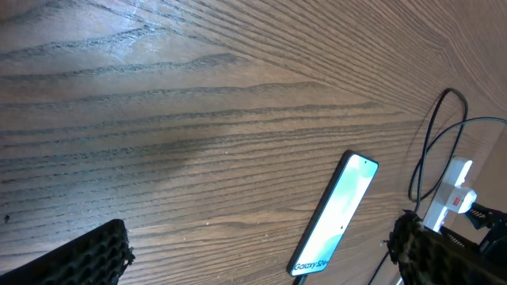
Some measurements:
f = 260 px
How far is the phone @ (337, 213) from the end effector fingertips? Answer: approx. 8.9 inches
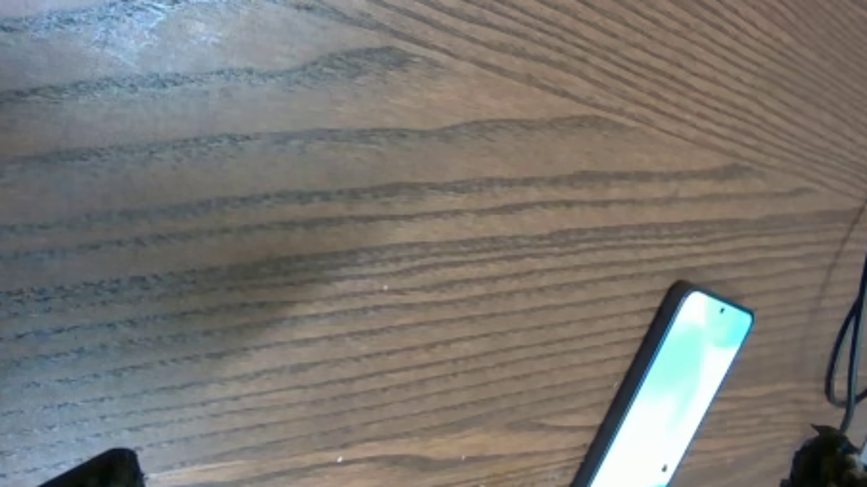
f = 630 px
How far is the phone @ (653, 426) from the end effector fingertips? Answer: approx. 8.8 inches
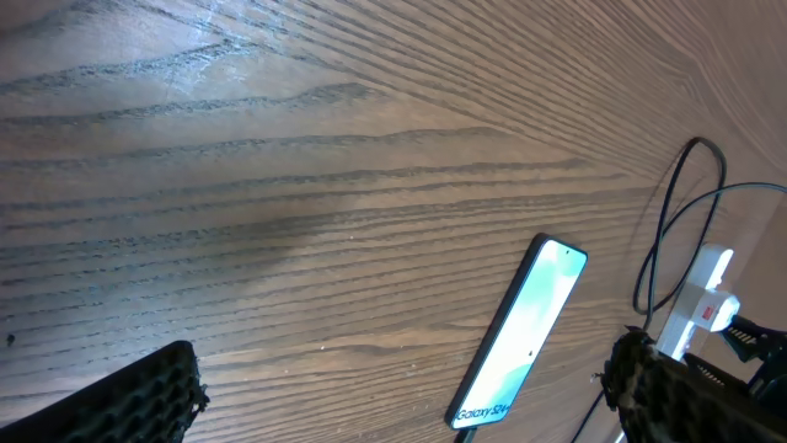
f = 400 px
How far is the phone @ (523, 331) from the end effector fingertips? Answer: approx. 8.9 inches
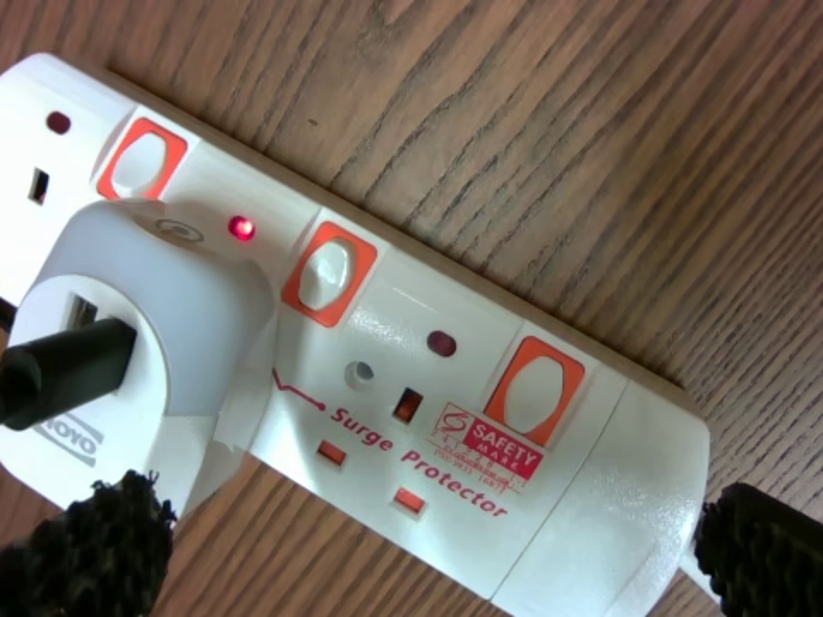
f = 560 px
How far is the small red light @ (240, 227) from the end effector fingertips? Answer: approx. 3.2 inches
